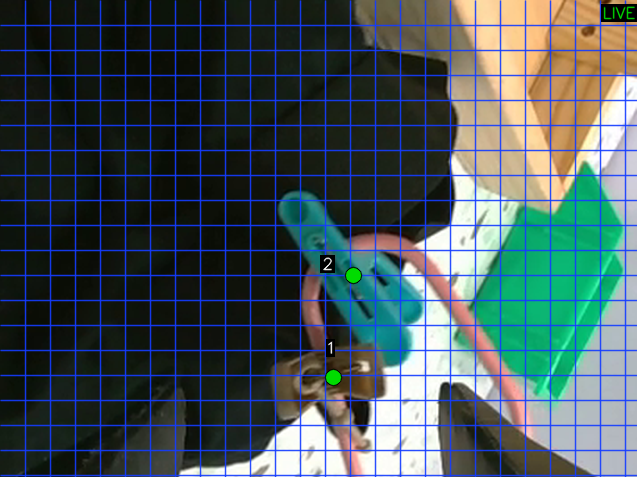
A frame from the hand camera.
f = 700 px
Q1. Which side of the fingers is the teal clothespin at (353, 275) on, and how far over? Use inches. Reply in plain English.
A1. Measured left/right from the fingertips, the teal clothespin at (353, 275) sits 0.3 inches right.

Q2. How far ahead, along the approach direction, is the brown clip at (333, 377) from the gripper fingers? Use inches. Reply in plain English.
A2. Only counting the approach direction, the brown clip at (333, 377) is forward of the fingertip plane by 0.5 inches.

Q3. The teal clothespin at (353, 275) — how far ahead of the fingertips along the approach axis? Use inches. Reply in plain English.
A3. Projected onto the approach axis, the distance from the fingertips to the teal clothespin at (353, 275) comes to 1.2 inches.

